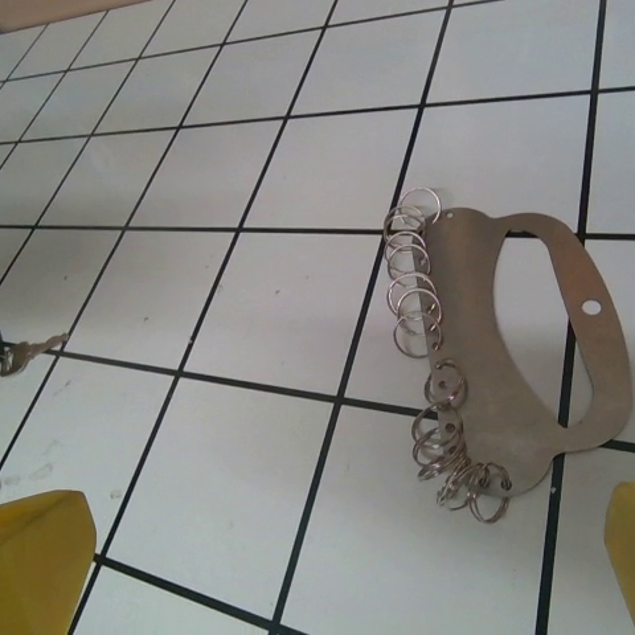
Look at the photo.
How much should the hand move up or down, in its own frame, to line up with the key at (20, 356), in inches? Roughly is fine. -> 4 inches down
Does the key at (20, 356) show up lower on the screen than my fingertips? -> no
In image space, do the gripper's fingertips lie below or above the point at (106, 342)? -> below
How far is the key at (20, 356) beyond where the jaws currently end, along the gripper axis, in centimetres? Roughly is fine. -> approximately 23 centimetres
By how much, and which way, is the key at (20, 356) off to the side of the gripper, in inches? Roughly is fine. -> 8 inches to the left
